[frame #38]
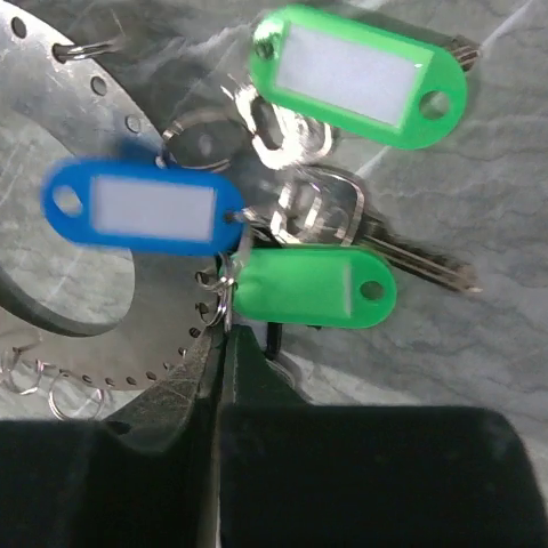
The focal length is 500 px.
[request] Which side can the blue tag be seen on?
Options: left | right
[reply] left
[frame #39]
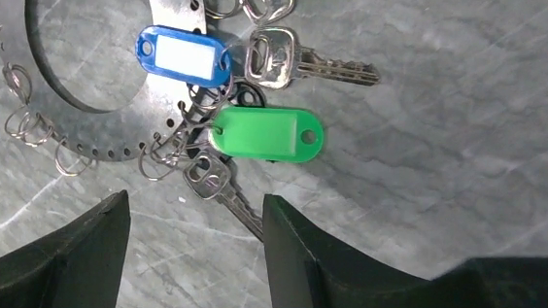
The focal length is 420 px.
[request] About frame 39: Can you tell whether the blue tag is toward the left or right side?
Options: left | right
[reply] left
